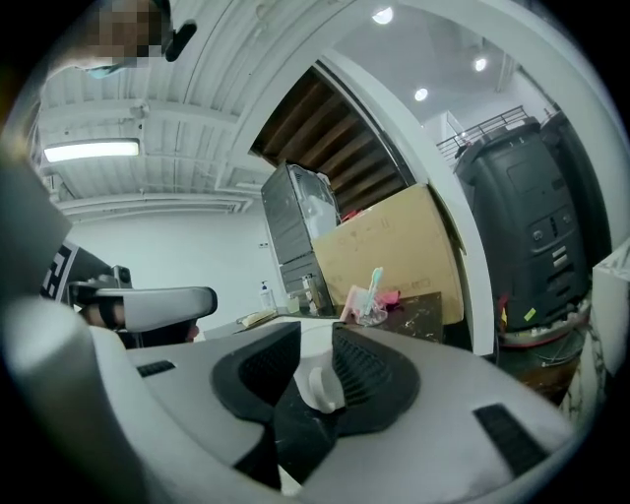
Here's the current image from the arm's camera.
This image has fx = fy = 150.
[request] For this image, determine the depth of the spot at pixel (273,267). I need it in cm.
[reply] 286 cm.
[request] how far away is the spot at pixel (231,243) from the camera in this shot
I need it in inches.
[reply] 96 in.
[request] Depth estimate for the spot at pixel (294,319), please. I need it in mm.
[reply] 654 mm.
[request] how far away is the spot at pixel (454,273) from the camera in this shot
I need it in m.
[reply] 0.35 m.
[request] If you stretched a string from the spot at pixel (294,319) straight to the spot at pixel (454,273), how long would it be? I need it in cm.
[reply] 65 cm.
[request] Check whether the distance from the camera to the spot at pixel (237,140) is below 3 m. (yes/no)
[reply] Yes.
